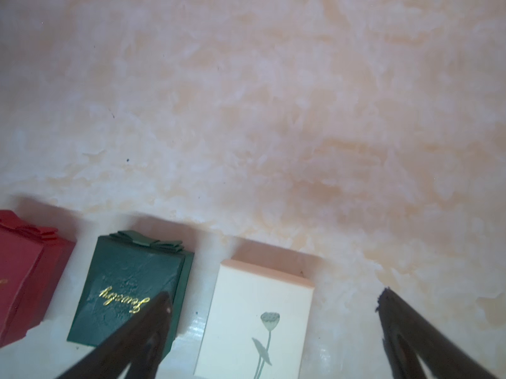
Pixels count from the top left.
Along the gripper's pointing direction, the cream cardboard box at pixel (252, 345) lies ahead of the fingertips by 39 mm.
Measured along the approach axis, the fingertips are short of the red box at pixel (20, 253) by 81 mm.
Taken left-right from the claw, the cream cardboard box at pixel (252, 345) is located 18 mm left.
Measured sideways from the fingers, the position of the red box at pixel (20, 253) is 231 mm left.
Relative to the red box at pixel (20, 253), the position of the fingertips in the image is lower.
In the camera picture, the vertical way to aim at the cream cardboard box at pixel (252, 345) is down.
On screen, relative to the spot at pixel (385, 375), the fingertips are higher.
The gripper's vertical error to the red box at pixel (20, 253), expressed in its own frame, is 52 mm down.
